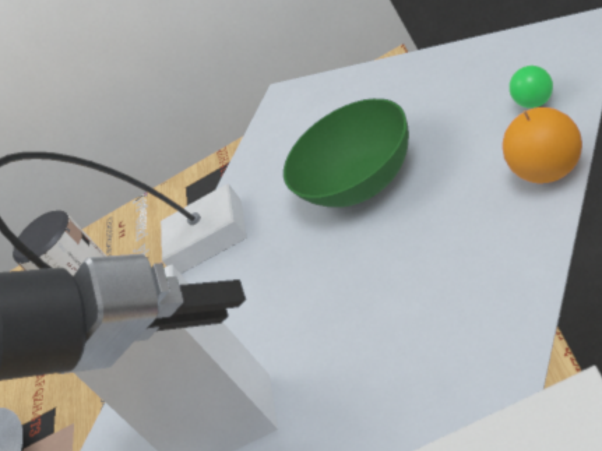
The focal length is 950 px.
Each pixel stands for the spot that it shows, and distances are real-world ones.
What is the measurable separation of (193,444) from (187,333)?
0.125m

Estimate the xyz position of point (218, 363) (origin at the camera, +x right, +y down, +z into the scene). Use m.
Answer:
(-0.064, 0.107, 0.734)

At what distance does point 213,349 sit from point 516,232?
0.272m

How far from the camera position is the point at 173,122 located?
135.6cm

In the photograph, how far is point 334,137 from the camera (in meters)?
0.992

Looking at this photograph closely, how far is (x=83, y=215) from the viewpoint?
4.689 feet

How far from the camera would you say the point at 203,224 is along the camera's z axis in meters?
0.999

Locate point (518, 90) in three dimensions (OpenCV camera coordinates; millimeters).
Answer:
(200, -125, 881)

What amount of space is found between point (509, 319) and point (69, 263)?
1.552 feet

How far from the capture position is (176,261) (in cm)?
99.8

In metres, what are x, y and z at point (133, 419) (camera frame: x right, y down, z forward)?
(-0.134, 0.155, 0.756)

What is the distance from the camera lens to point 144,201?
3.803ft

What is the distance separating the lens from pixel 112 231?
115.0 cm

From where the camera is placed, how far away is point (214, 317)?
61.7 centimetres

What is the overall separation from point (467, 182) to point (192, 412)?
32.7cm

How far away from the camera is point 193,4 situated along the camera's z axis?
1.255m
